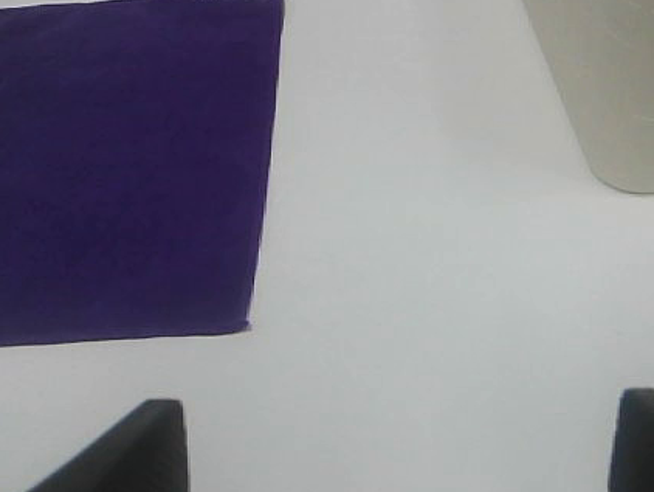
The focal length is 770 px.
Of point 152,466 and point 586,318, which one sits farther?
point 586,318

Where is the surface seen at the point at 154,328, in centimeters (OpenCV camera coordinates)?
(-8.8, 4.2, 40.7)

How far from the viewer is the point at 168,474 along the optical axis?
111 millimetres

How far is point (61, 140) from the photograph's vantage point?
498 mm

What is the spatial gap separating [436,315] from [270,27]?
26.3 cm

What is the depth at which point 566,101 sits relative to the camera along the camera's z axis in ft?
1.536

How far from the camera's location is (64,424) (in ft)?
1.251

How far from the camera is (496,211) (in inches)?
17.00

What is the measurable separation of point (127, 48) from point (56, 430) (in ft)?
0.908

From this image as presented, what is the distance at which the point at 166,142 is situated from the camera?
491 millimetres

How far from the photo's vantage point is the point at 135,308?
41.6 cm

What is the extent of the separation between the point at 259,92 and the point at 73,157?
120mm

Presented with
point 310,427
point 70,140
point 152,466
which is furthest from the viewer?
point 70,140

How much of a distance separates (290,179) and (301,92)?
0.078 metres

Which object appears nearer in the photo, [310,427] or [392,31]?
[310,427]

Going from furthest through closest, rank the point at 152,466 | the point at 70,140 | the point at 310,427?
1. the point at 70,140
2. the point at 310,427
3. the point at 152,466

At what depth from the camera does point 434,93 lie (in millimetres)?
500

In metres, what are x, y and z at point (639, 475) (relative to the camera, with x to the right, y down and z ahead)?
(0.043, 0.032, 0.105)

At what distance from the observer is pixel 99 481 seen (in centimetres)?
9.3

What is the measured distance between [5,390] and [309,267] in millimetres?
160

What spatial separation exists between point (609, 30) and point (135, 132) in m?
0.288

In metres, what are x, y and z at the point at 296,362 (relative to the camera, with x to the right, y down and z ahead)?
(-0.015, 0.058, 0.386)

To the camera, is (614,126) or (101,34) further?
(101,34)
